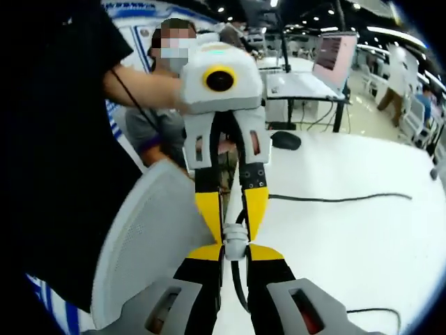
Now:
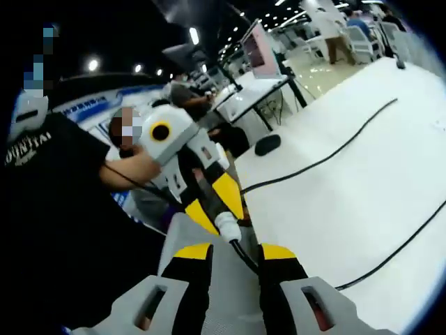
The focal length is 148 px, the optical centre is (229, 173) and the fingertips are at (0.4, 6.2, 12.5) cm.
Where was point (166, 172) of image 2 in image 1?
[190, 126]
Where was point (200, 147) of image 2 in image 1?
[250, 128]
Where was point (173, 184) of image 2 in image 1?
[192, 147]
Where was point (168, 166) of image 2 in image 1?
[196, 119]
